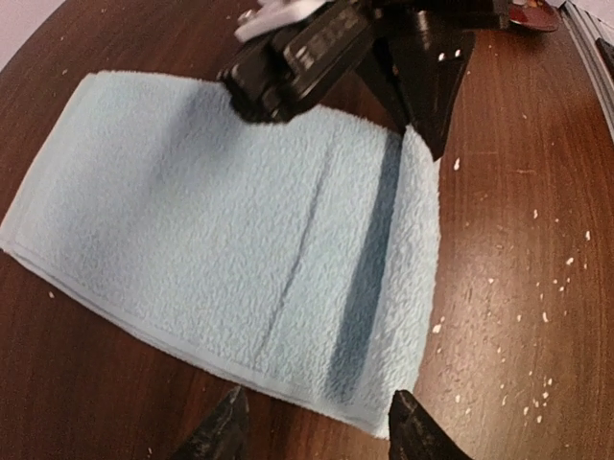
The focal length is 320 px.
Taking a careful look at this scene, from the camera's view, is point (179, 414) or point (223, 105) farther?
point (223, 105)

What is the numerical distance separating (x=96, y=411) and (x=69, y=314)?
5.9 centimetres

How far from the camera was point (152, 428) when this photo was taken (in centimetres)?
13.5

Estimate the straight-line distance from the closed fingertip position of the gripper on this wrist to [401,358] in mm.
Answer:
46

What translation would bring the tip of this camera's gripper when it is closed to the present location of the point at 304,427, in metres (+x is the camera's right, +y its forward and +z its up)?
(-0.006, 0.046, -0.039)

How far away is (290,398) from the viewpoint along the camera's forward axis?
135 millimetres

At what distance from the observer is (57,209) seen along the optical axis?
16.1 centimetres

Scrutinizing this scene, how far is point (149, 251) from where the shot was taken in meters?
0.155

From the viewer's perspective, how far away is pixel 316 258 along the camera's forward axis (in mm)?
153

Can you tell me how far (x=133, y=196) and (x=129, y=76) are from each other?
10.5 cm

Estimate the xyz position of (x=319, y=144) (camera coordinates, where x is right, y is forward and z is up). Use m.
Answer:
(0.003, 0.173, 0.053)

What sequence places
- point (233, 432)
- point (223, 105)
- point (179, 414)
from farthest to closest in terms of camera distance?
point (223, 105) → point (179, 414) → point (233, 432)

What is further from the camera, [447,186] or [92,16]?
[92,16]

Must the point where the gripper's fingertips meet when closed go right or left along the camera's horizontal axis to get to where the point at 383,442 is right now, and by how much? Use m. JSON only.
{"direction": "right", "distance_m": 0.033}

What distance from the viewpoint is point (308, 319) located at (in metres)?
0.144

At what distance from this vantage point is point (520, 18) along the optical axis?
0.841 ft

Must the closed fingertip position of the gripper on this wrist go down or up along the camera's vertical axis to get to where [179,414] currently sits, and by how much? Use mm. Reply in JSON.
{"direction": "down", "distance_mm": 36}

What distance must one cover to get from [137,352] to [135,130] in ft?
0.442

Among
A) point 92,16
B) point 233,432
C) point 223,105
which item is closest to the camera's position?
point 233,432

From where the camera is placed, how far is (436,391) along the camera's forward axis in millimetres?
146

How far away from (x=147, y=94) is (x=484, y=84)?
0.256 m

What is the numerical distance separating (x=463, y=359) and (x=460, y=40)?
165mm

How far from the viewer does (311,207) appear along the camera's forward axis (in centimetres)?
16.3

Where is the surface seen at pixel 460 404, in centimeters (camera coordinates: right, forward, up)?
(7.7, 14.3, -8.7)

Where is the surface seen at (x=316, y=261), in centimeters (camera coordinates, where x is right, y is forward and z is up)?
(0.0, 15.3, -1.0)

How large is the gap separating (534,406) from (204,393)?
0.185 metres

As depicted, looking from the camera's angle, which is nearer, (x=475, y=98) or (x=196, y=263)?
(x=196, y=263)
